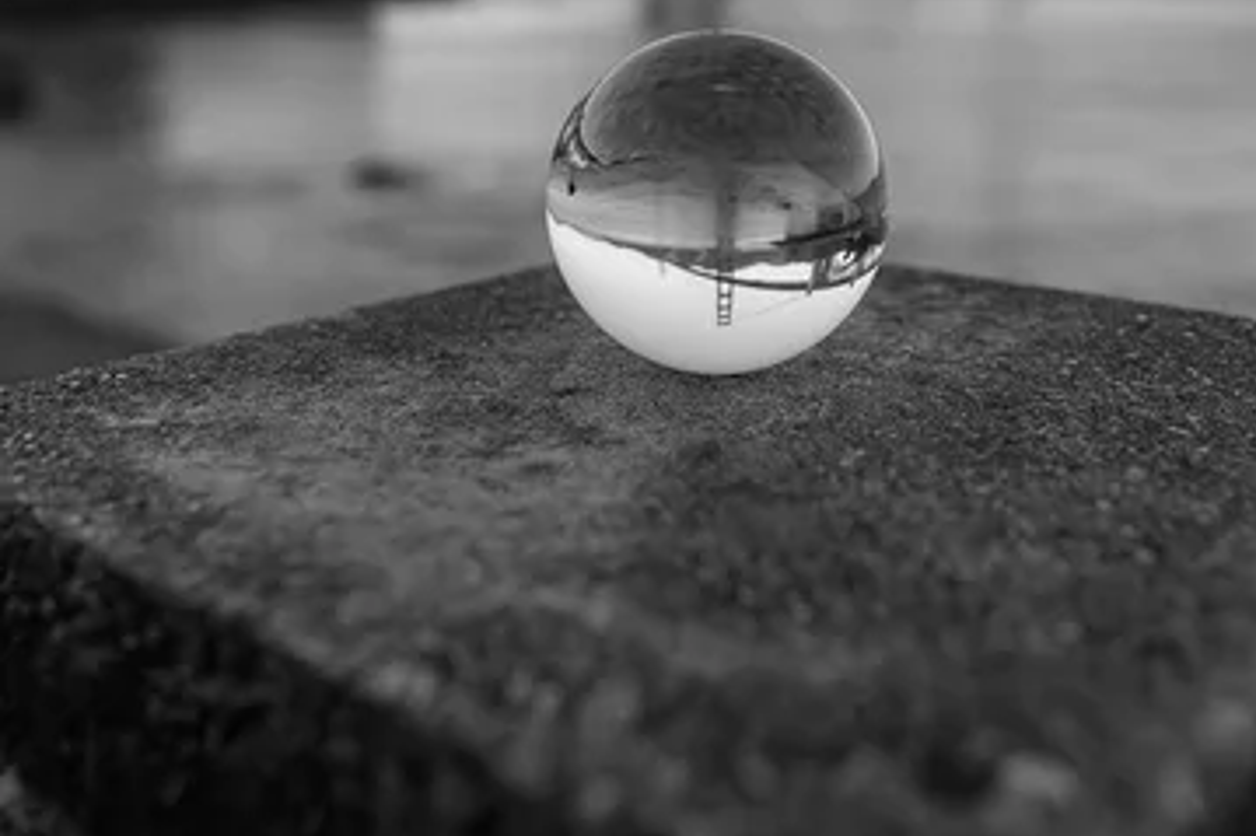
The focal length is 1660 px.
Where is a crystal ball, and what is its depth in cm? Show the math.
Pixel: (718, 201)
Opposite edges: (683, 36), (753, 369)
Apparent span = √((753 - 683)² + (369 - 36)²) = 340 px
Actual span ≈ 8.0 cm
Depth = focal length · actual span / apparent span = 1660 · 8.0 / 340 = 39.1 cm
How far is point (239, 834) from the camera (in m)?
0.298
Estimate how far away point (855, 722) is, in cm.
26.5
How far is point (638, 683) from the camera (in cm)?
27.6
